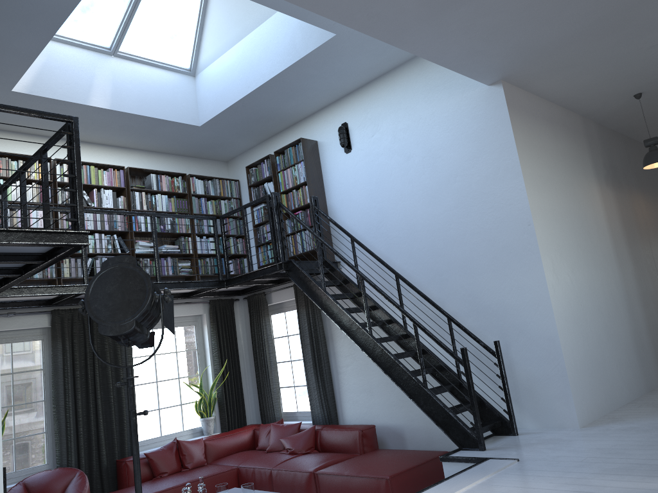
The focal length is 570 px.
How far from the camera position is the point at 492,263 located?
5.60 meters

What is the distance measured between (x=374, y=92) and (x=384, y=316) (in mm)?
2648

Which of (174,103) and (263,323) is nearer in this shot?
(174,103)

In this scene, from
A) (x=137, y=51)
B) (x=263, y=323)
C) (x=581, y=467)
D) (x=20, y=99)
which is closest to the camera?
(x=581, y=467)

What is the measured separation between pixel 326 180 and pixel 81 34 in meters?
3.29

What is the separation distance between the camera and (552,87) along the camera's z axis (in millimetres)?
6011

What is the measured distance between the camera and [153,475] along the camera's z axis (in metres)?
6.45

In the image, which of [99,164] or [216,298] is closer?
[99,164]

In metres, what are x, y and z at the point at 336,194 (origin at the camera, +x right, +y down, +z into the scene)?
(0.09, -0.36, 7.17)

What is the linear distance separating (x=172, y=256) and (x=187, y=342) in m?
1.21

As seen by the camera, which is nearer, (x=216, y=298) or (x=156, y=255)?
(x=156, y=255)

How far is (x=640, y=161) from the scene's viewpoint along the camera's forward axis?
8.36 meters

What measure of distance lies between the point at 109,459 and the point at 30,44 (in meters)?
4.53

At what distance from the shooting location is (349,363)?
689 cm

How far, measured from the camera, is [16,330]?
20.9 feet

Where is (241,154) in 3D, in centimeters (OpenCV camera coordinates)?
(-132, -105, 862)

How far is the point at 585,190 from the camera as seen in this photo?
648 centimetres

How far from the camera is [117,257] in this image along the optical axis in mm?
2656

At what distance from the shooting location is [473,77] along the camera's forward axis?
5.46 m

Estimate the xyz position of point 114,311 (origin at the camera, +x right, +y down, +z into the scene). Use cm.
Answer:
(-96, 39, 254)

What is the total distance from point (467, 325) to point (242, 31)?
166 inches

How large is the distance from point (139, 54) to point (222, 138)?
154 centimetres

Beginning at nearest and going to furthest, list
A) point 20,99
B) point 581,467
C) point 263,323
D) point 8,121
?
point 581,467, point 20,99, point 8,121, point 263,323
